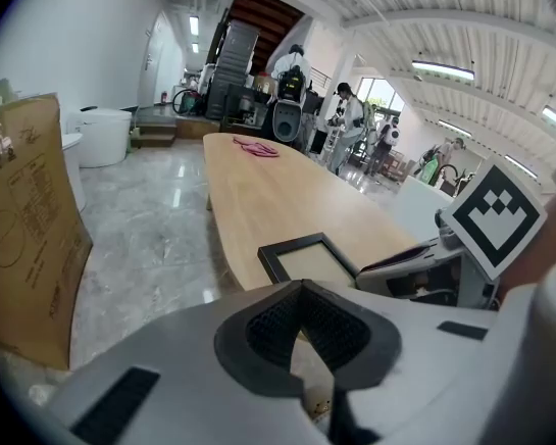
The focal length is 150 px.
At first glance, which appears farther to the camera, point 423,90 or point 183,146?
point 423,90

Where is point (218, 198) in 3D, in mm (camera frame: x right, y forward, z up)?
(-105, 265, 41)

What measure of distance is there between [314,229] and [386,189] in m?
3.370

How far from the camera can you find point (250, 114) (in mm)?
2088

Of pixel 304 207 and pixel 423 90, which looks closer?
pixel 304 207

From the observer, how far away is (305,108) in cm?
248.1

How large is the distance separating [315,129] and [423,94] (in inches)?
148.58

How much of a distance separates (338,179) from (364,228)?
0.323 metres

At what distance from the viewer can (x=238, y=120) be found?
1.924 meters

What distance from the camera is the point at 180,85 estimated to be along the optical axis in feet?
13.040

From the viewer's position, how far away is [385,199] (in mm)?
2117

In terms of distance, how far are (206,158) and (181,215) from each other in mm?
573

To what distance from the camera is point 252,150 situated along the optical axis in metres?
0.536

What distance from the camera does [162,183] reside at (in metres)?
1.007

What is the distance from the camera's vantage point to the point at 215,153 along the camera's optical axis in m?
0.447

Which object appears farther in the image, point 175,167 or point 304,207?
point 175,167

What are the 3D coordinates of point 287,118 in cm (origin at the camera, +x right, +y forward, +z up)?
(7.7, 148.6, 114.5)

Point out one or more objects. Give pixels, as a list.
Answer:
- cardboard box (20, 214)
